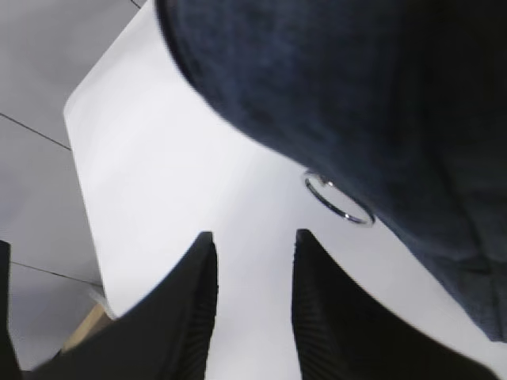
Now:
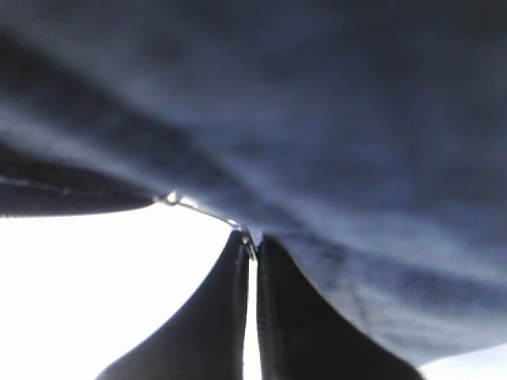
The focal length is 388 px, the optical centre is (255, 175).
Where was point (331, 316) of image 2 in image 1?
on the gripper
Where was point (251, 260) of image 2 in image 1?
moved
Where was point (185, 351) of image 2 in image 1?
on the gripper
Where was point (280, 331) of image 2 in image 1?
on the gripper
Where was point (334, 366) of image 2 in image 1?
on the gripper
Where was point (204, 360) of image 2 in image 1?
on the gripper
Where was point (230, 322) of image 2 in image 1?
on the gripper
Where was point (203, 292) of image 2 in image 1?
on the gripper
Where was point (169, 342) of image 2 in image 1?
on the gripper
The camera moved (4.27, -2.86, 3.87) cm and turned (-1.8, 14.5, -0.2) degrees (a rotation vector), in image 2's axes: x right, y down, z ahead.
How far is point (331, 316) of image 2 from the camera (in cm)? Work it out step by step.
In image 1: it moves with the camera, so can't triangulate
Estimated depth ≈ 7.6 cm
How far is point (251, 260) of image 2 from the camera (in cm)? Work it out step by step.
In image 1: it moved, so can't triangulate
Estimated depth ≈ 10.6 cm
